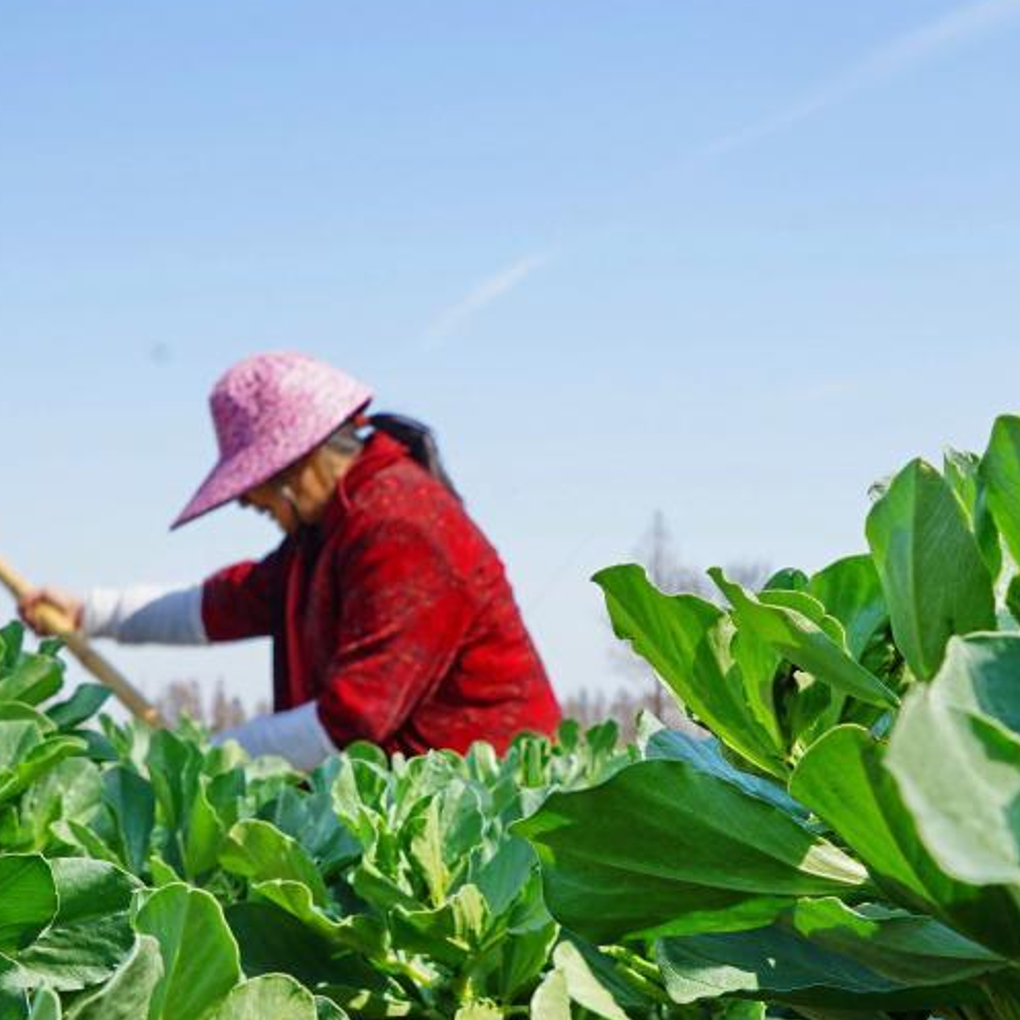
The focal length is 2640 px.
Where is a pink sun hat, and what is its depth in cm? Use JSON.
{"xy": [270, 420], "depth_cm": 356.2}
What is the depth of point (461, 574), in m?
3.216
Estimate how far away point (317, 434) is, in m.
3.495
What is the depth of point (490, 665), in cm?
327.7
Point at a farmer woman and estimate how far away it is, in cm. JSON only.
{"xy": [342, 578], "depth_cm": 328.4}
